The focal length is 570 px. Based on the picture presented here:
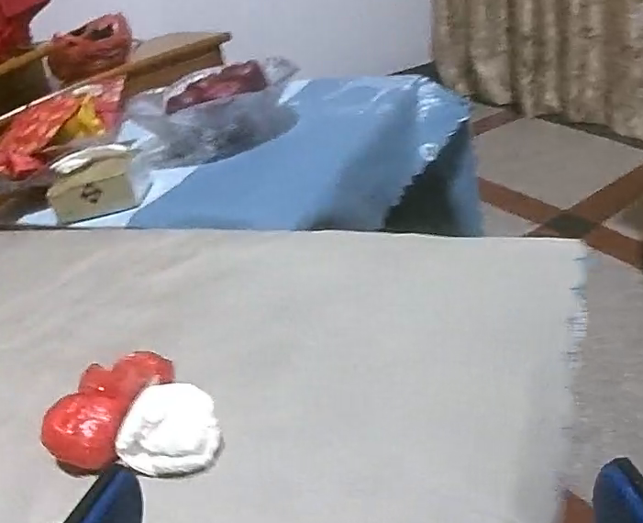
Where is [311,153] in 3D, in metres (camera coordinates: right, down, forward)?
(-0.014, -0.141, 0.729)

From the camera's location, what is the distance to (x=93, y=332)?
0.463 m

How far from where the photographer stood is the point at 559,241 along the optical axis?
1.533 feet

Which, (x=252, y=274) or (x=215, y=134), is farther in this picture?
(x=215, y=134)

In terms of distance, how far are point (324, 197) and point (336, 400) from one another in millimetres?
322

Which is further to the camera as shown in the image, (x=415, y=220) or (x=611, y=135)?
(x=611, y=135)

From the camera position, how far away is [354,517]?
269 mm

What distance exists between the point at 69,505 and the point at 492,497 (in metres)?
0.253

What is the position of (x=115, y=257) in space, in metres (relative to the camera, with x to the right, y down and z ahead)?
(-0.221, -0.007, 0.576)

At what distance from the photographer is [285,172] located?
2.259ft

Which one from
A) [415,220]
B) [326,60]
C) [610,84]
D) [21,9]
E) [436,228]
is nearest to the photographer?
[415,220]

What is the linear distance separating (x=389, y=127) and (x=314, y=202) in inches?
11.27

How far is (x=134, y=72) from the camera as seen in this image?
139.3cm

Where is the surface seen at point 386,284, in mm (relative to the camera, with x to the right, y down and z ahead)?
(51, 18, 443)

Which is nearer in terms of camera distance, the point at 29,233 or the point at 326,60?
the point at 29,233

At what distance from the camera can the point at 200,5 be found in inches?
73.13

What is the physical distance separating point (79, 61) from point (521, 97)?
172.1cm

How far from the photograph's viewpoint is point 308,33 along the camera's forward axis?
2.150 metres

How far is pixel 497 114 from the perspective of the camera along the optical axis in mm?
2290

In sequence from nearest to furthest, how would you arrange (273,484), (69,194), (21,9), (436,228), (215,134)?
(273,484) < (69,194) < (215,134) < (436,228) < (21,9)

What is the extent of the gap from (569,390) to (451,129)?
2.259ft

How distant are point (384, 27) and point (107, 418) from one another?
2357 mm

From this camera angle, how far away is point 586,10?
1.817 metres
